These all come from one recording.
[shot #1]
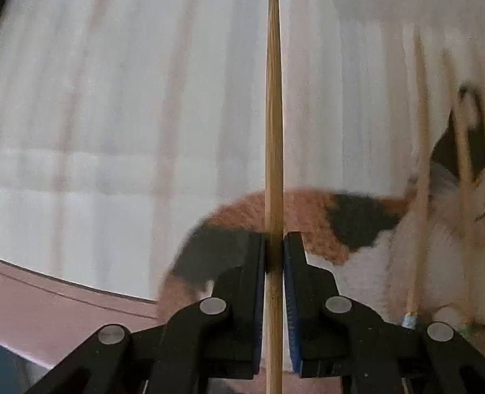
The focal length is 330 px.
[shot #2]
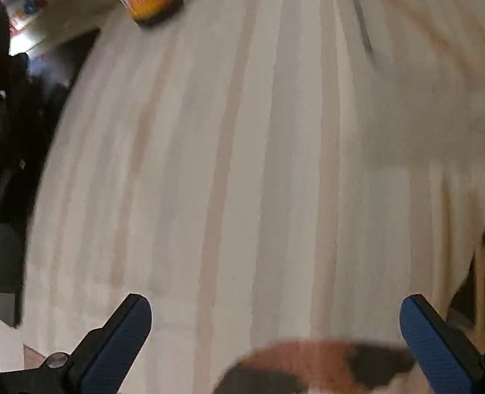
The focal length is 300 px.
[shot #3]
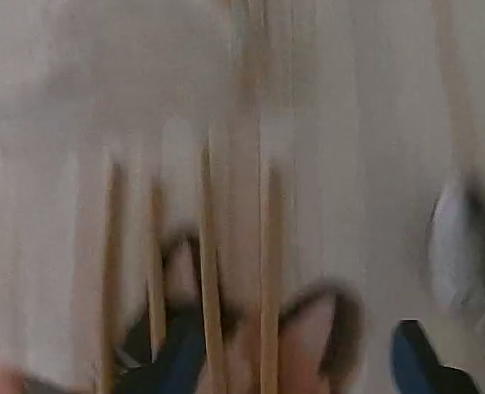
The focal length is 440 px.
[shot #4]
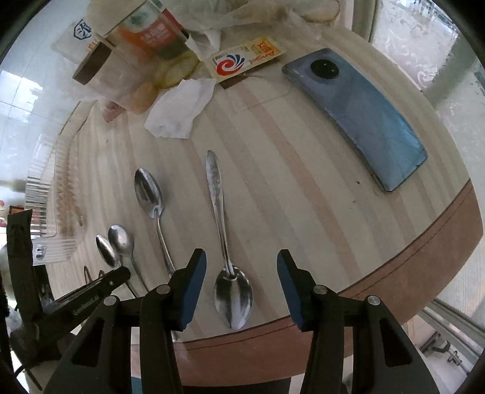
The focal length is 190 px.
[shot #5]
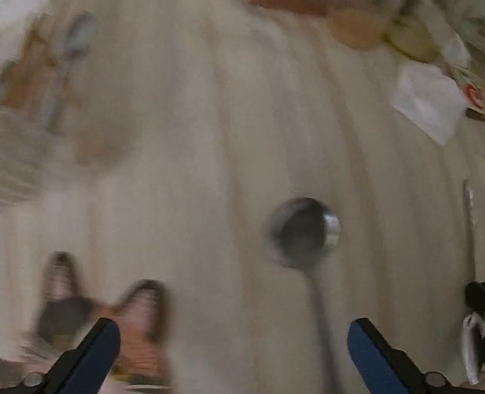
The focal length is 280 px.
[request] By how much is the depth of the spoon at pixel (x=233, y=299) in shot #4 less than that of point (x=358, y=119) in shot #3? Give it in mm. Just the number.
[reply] 37
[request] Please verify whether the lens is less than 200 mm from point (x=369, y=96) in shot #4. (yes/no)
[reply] Yes.
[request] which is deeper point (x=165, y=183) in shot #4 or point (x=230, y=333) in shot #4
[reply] point (x=165, y=183) in shot #4
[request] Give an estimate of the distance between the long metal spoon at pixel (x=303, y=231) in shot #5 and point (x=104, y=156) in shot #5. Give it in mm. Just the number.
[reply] 135
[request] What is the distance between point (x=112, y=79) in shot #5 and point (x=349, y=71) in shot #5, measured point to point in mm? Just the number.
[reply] 182
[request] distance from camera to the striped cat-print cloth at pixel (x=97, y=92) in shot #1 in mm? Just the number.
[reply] 203
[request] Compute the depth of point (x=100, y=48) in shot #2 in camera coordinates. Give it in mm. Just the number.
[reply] 323
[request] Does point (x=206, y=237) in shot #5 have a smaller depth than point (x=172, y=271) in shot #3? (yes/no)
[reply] Yes.
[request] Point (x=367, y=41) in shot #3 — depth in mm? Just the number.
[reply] 182
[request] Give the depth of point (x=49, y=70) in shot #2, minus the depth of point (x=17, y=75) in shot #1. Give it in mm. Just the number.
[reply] 134
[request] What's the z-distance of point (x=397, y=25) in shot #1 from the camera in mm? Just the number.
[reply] 179
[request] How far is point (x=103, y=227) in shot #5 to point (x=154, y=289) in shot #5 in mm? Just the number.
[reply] 50
